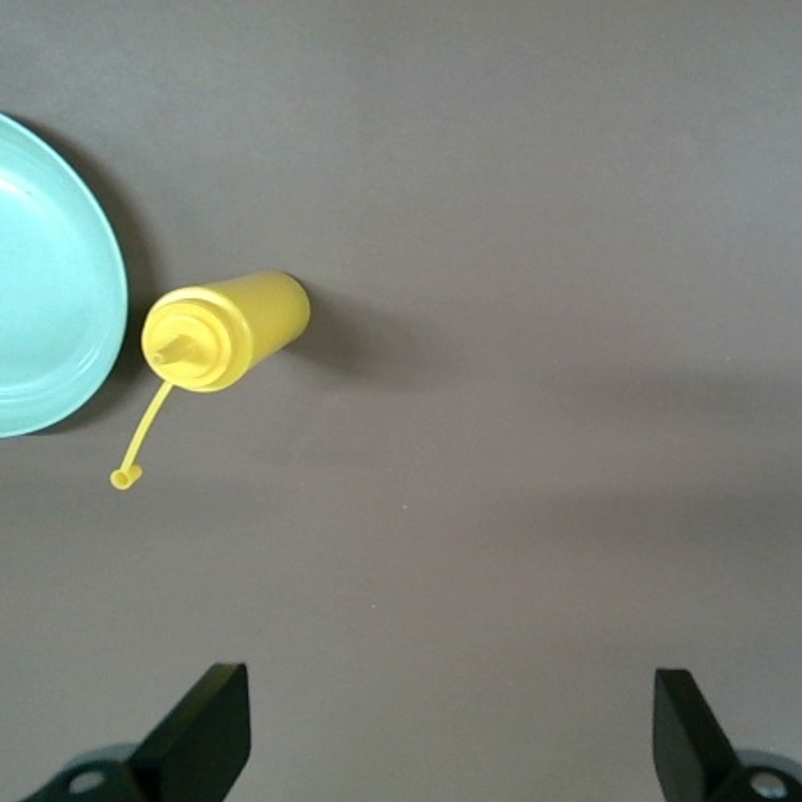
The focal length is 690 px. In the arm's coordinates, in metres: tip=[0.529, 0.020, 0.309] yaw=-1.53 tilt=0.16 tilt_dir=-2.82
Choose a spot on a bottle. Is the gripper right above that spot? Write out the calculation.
Bottle: pixel (227, 329)
Where the gripper would land: (461, 399)
Error right in the image: about -0.101 m
Error up in the image: about 0.065 m
Image right, in the arm's axes = (cos(yaw), sin(yaw)) = (cos(-1.53), sin(-1.53)) = (0.041, -0.999)
Image up, in the arm's axes = (-sin(yaw), cos(yaw)) = (0.999, 0.041)
Move = error right * image right + error up * image up = -0.101 * (0.041, -0.999) + 0.065 * (0.999, 0.041) = (0.061, 0.104) m
Target = tip + move = (0.529, 0.020) + (0.061, 0.104) = (0.590, 0.124) m
Length of the move = sqrt(0.061^2 + 0.104^2) = 0.121 m
Lined up (within 0.02 m)? 0.121 >= 0.02, so no
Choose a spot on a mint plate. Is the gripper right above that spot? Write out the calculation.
Mint plate: pixel (16, 268)
Where the gripper would land: (461, 399)
Error right in the image: about -0.271 m
Error up in the image: about 0.089 m
Image right, in the arm's axes = (cos(yaw), sin(yaw)) = (cos(-1.53), sin(-1.53)) = (0.041, -0.999)
Image up, in the arm's axes = (-sin(yaw), cos(yaw)) = (0.999, 0.041)
Move = error right * image right + error up * image up = -0.271 * (0.041, -0.999) + 0.089 * (0.999, 0.041) = (0.078, 0.274) m
Target = tip + move = (0.529, 0.020) + (0.078, 0.274) = (0.607, 0.294) m
Length of the move = sqrt(0.078^2 + 0.274^2) = 0.285 m
Lined up (within 0.02 m)? 0.285 >= 0.02, so no
